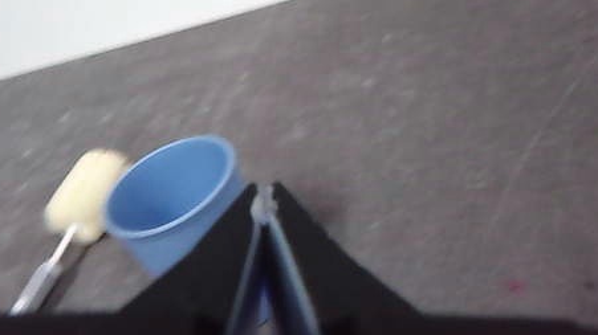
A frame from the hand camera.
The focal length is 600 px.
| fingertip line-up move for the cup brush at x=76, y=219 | left: 157 mm, then down: 216 mm |
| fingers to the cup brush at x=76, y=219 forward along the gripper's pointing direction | 312 mm |
